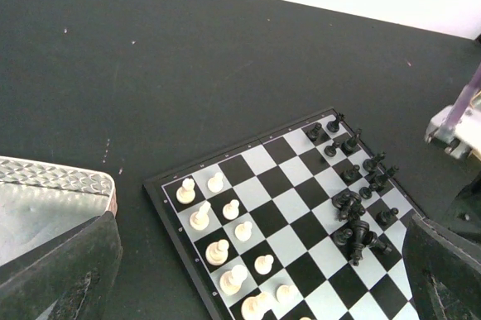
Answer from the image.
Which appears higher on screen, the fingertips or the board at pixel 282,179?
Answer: The board at pixel 282,179 is higher in the image.
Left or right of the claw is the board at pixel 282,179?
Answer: Hmm, right.
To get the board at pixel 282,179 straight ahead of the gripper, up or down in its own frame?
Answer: It's down in the gripper's frame.
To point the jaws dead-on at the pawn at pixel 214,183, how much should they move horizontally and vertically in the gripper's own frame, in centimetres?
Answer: Move 5 centimetres left and 13 centimetres down.
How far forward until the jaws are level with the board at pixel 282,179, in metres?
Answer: Estimated 0.23 metres.
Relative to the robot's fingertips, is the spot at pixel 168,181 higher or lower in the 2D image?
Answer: The spot at pixel 168,181 is higher in the 2D image.
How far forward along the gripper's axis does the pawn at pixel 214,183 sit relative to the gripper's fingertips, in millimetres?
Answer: Approx. 199 millimetres.
